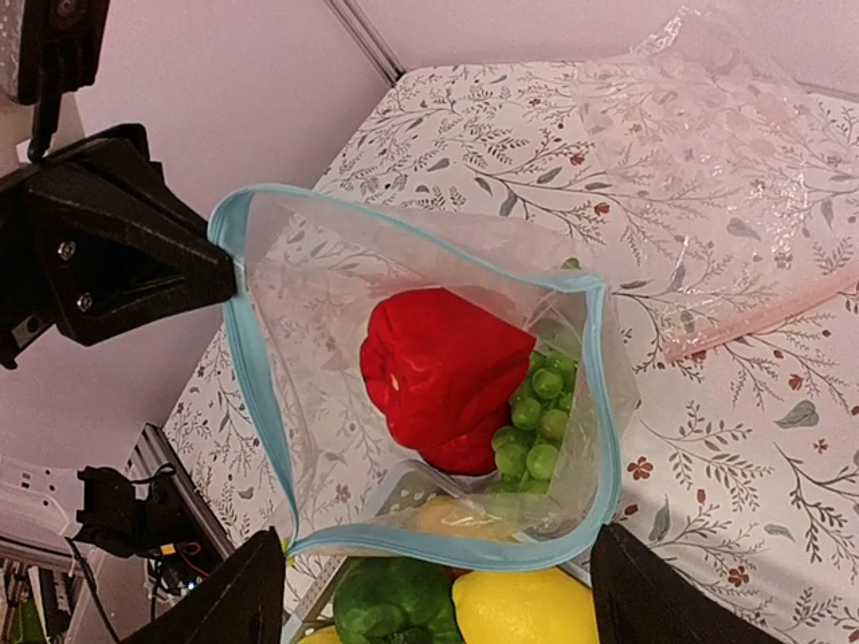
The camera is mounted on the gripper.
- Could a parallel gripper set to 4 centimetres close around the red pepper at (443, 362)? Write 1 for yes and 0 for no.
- 0
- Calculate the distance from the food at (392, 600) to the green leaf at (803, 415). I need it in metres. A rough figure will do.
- roughly 0.29 metres
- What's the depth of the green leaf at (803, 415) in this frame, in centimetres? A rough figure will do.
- roughly 24 centimetres
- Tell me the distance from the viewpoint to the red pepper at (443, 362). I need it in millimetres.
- roughly 204 millimetres
